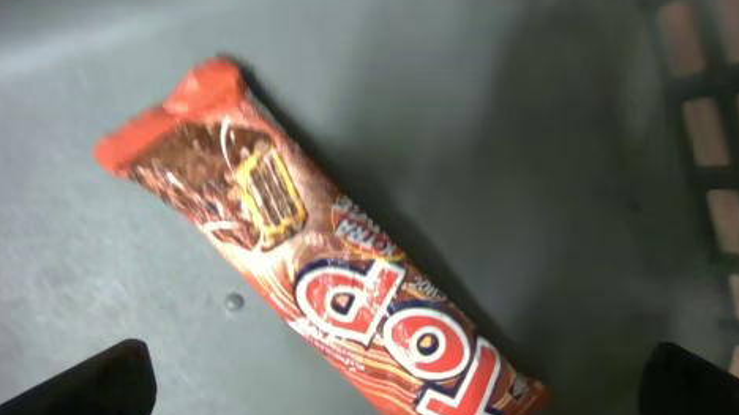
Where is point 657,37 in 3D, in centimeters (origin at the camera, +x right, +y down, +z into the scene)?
(10.6, -6.3, 18.1)

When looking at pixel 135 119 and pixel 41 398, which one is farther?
pixel 135 119

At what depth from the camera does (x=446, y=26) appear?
18.9 cm

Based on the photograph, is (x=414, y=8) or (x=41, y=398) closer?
(x=41, y=398)

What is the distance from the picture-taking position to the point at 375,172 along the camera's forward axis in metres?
0.191

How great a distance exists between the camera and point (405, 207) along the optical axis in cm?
19.3

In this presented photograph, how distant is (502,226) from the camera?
19.7 centimetres

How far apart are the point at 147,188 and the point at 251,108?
44 millimetres

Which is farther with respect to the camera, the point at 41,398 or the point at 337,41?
the point at 337,41

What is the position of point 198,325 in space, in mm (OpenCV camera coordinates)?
(-61, 42, 187)

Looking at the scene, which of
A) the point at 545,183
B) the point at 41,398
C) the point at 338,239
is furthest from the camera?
the point at 545,183

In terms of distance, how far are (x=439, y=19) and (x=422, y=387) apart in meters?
0.133

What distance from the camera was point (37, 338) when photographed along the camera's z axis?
7.11 inches

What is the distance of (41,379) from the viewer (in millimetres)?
182

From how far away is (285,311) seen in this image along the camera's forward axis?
6.87 inches

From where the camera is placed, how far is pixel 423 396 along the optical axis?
0.177m

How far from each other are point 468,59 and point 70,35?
0.453 ft

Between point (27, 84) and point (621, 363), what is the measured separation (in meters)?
0.243

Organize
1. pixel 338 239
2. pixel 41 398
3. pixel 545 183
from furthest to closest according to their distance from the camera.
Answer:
pixel 545 183, pixel 338 239, pixel 41 398

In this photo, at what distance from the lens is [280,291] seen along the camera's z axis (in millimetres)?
173

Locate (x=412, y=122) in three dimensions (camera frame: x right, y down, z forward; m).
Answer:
(0.016, -0.032, 0.191)

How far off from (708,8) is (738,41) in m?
0.015

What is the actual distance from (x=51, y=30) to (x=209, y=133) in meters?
0.063
